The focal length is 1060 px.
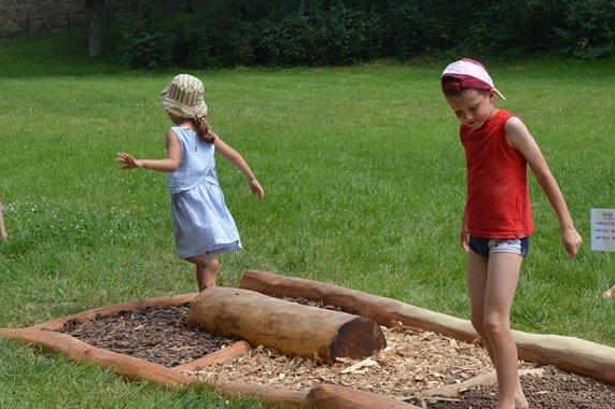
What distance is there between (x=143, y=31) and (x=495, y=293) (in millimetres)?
34436

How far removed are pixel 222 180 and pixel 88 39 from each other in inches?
1276

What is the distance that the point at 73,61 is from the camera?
39610mm

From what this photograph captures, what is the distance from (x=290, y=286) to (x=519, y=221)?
2507 mm

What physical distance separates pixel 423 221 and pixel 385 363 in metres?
3.93

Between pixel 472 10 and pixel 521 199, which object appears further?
pixel 472 10

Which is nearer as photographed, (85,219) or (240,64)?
(85,219)

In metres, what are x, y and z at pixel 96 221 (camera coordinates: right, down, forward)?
(-1.83, 0.14, 9.27)

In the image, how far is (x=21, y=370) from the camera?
5.30 meters

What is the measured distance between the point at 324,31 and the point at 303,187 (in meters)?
27.7

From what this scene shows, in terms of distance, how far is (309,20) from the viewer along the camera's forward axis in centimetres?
3895

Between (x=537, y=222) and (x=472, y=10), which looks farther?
(x=472, y=10)

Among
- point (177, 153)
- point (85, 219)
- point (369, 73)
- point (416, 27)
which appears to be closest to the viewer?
point (177, 153)

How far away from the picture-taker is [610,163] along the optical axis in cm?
1265

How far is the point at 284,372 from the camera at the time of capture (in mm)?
5716

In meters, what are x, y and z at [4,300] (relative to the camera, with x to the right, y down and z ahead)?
(-2.00, 0.64, 7.13)

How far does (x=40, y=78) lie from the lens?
33.2m

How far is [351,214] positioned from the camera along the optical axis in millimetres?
9805

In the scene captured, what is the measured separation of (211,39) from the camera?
38040 millimetres

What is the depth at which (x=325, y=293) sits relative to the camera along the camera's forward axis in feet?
22.0

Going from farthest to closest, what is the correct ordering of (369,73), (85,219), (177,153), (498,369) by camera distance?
(369,73)
(85,219)
(177,153)
(498,369)

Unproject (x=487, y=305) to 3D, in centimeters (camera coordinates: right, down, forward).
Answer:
(80, 45, 469)

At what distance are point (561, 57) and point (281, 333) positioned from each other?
1276 inches
